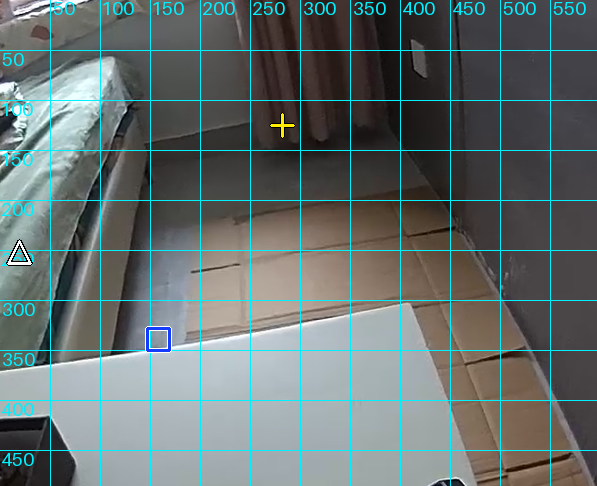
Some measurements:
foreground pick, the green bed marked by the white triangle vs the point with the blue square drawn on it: The green bed marked by the white triangle
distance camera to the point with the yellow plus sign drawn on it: 1.78 meters
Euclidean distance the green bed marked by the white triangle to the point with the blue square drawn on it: 0.51 meters
